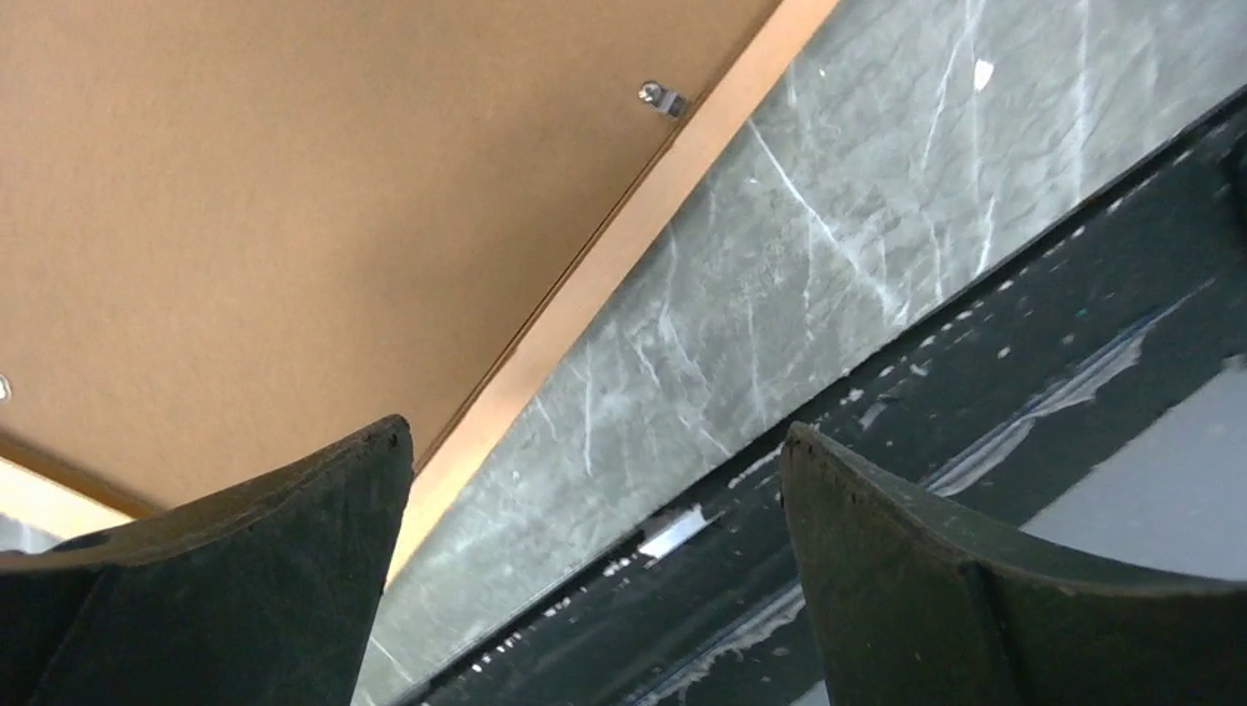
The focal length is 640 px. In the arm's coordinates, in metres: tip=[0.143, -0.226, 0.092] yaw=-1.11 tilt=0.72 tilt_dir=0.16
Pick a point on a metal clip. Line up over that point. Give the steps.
Metal clip: at (656, 94)
Where the gripper would land: (555, 371)
Error right in the image ≈ 0.034 m
Error up in the image ≈ 0.088 m
Image right, in the arm's axes = (cos(yaw), sin(yaw)) = (cos(-1.11), sin(-1.11)) = (0.445, -0.896)
Image up, in the arm's axes = (-sin(yaw), cos(yaw)) = (0.896, 0.445)
Move = error right × image right + error up × image up = 0.034 × (0.445, -0.896) + 0.088 × (0.896, 0.445) = (0.094, 0.009) m
New position = tip + move = (0.143, -0.226) + (0.094, 0.009) = (0.237, -0.217) m
Distance to move = √(0.094² + 0.009²) = 0.094 m
Lined up already (within 0.02 m)? 0.094 ≥ 0.02, so no
